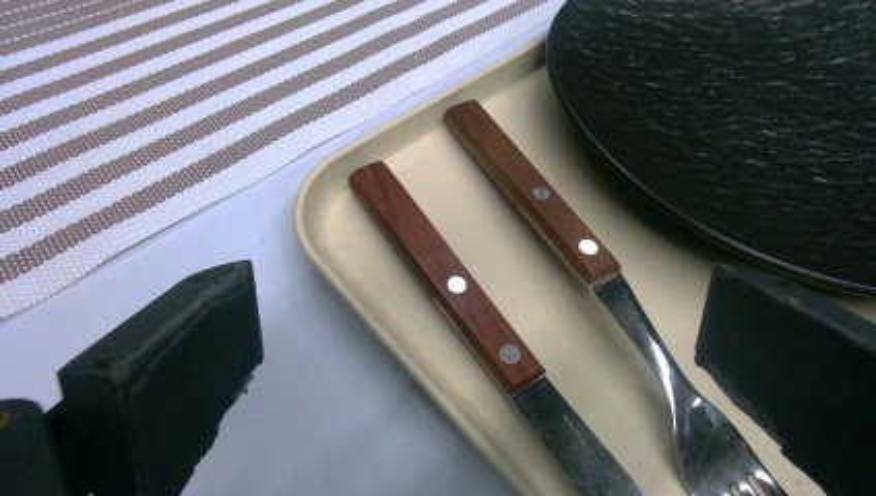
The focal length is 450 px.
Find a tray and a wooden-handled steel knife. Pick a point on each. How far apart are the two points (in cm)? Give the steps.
Tray: pixel (600, 377), depth ≈ 13.9 cm
Wooden-handled steel knife: pixel (598, 476), depth ≈ 11.9 cm
Offset across the image ≈ 2.2 cm
Depth offset = 13.9 − 11.9 = 2.0 cm
Total distance = √(offset across the image² + depth offset²) = √(2.2² + 2.0²) = 3.0 cm
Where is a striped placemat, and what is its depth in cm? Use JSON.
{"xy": [168, 98], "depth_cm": 20.5}
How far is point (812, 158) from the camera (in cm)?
18.5
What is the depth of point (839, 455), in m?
0.063
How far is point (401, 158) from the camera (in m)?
0.186
